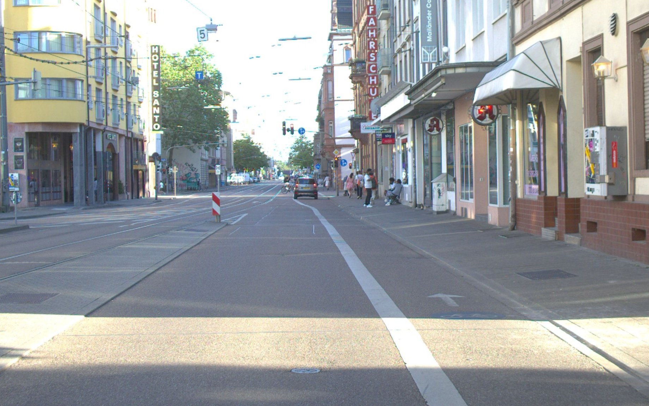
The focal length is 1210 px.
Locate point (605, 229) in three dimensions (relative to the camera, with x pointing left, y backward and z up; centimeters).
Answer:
(-462, -1985, -43)

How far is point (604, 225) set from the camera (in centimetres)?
1949

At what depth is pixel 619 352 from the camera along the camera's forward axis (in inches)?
395

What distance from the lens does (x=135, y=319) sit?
12657 millimetres

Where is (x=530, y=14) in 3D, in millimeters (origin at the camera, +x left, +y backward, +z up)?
(-4452, -26060, 4034)

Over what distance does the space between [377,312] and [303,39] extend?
48.0 meters

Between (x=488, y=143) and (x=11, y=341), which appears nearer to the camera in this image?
(x=11, y=341)

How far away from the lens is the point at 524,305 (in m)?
13.7

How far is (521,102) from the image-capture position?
2635cm

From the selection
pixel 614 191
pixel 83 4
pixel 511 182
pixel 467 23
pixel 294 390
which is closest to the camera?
pixel 294 390

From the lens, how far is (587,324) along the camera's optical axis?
11.6m

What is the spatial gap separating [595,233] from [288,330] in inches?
383

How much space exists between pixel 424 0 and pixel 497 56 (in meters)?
18.3

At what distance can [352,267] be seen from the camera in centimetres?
1950

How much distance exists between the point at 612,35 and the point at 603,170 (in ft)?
7.47

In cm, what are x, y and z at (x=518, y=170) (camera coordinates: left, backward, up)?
(-471, -2928, 79)

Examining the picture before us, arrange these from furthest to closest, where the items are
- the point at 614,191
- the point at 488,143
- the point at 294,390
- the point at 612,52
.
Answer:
1. the point at 488,143
2. the point at 612,52
3. the point at 614,191
4. the point at 294,390

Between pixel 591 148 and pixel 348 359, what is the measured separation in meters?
12.8

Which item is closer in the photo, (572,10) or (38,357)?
(38,357)

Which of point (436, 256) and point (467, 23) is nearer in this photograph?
point (436, 256)

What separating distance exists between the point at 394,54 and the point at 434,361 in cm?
5212

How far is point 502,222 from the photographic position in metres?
30.1

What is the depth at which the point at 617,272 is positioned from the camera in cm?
1645
